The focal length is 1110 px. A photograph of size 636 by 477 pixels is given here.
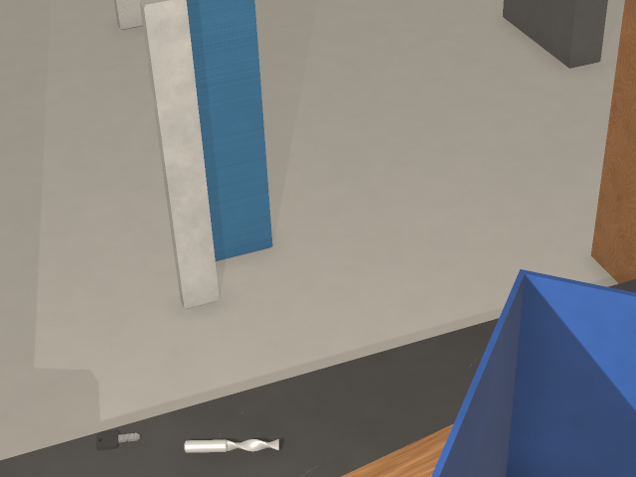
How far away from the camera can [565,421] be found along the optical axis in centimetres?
88.5

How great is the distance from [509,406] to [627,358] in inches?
4.15

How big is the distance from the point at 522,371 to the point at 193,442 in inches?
11.88

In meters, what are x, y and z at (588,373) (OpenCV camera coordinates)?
(0.207, 0.103, 0.849)

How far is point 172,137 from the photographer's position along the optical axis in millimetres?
1974

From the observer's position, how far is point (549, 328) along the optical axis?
84.0 cm

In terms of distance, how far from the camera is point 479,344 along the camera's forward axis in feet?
3.583

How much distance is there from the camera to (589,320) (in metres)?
0.821

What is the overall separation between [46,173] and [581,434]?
1975 millimetres

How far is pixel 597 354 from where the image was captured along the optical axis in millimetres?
835

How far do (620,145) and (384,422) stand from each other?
1.240 metres

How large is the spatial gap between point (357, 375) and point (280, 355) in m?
1.024

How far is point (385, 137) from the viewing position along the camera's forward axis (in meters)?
2.718

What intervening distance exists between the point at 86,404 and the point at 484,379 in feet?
4.471

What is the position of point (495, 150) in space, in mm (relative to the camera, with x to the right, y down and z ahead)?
(424, -210, 2650)

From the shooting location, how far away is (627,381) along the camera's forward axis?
0.839 metres

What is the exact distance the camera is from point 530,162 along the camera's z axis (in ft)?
8.534

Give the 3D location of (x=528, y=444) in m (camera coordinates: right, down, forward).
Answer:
(0.173, 0.170, 0.915)
